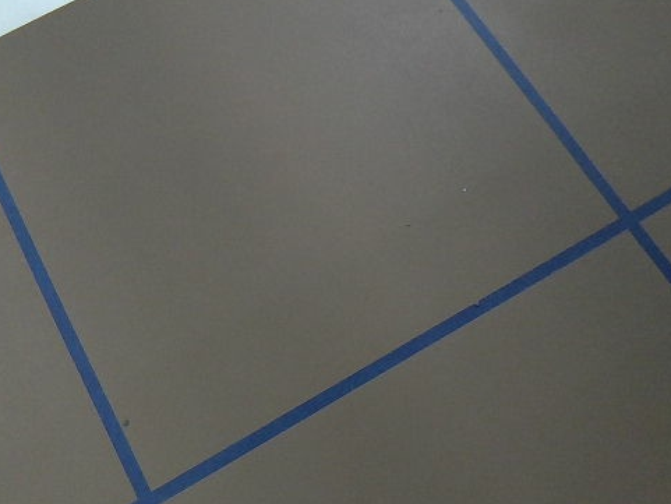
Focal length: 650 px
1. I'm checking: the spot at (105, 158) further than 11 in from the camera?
Yes
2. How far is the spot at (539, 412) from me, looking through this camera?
17.9 in
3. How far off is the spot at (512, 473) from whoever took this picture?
17.4 in
